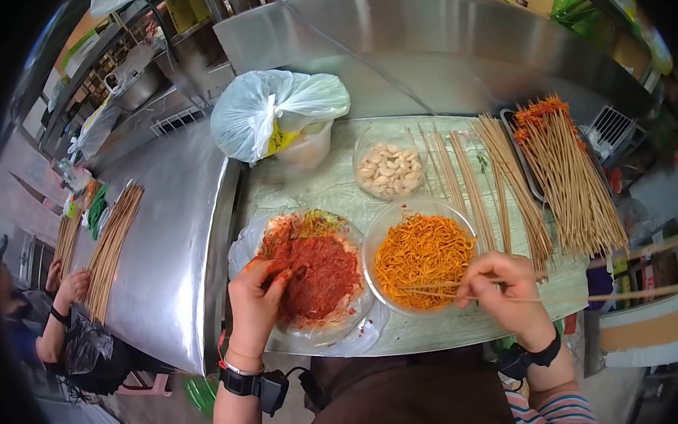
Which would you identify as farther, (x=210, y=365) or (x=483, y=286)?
(x=210, y=365)

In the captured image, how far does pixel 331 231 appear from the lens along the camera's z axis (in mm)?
417

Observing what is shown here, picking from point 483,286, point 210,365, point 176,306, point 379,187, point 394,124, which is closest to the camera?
point 483,286

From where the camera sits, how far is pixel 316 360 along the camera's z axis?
460mm

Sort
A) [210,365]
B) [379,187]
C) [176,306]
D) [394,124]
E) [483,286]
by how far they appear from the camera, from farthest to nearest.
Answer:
1. [394,124]
2. [379,187]
3. [176,306]
4. [210,365]
5. [483,286]

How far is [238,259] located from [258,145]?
0.228 m

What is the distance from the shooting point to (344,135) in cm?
56.9

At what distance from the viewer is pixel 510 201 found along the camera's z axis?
43.0 centimetres

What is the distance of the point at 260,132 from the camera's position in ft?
1.122

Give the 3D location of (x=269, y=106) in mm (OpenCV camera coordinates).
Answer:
(-124, -187, 377)

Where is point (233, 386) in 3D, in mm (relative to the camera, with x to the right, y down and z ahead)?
(-146, 230, 230)

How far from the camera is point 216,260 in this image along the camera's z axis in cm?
39.4

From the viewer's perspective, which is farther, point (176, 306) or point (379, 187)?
point (379, 187)

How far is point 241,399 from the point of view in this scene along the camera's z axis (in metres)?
0.224

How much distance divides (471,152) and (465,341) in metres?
0.422

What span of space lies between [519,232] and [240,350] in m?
0.552

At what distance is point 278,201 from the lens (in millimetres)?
516

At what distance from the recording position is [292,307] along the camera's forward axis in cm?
39.4

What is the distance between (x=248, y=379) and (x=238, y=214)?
370mm

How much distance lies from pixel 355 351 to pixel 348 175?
0.354 metres

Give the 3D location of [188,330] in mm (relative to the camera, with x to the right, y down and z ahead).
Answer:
(-256, 192, 301)

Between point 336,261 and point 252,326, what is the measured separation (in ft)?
0.652

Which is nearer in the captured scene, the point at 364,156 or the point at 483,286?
the point at 483,286
